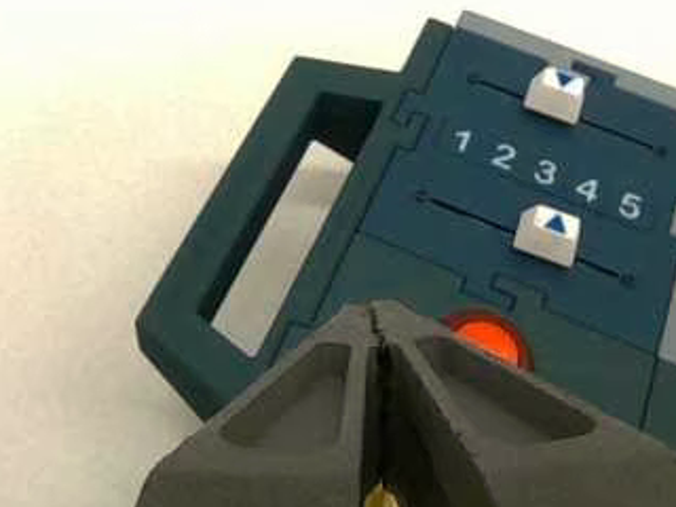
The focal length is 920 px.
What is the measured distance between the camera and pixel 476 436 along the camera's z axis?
0.299 ft

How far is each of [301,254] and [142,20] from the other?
15.2cm

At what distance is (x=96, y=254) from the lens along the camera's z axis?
1.202ft

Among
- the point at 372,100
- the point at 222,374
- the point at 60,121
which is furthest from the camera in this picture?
the point at 60,121

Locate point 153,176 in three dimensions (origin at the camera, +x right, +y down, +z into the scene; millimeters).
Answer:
(-79, -33, 386)

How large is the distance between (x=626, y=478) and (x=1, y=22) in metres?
0.403

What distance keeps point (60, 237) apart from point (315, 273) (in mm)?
133

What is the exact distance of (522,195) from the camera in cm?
31.3

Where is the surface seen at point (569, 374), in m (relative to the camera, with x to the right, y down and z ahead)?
(0.070, 0.036, 0.283)

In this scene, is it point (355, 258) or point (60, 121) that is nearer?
point (355, 258)

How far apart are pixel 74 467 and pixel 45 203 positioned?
0.366 ft

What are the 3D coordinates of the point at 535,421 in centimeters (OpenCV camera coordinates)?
(2.0, 1.7, 9.5)

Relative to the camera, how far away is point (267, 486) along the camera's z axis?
82mm

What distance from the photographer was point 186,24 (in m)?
0.427

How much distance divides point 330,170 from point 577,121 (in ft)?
0.327

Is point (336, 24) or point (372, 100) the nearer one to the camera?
point (372, 100)

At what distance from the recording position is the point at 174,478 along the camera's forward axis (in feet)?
0.274

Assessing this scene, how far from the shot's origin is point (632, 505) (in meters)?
0.077

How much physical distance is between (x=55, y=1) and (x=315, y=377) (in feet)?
1.218

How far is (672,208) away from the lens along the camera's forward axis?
0.318 m

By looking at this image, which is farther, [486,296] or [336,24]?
[336,24]

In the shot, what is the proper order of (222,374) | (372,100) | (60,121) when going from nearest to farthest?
(222,374), (372,100), (60,121)

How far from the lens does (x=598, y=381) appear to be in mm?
284
